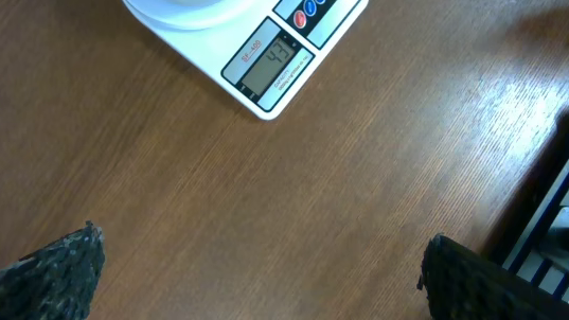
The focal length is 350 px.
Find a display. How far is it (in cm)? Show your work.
Position in the image: (279, 54)
Endpoints: (250, 88), (286, 44)
Apparent span = √((286 − 250)² + (88 − 44)²) = 57 px
Actual span ≈ 5.1 cm
Depth = focal length × actual span / apparent span = 350 × 5.1 / 57 = 31.3 cm
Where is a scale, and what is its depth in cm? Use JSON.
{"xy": [258, 38], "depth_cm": 30.2}
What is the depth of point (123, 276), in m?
0.302
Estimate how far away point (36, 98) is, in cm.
31.9
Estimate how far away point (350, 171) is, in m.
0.312
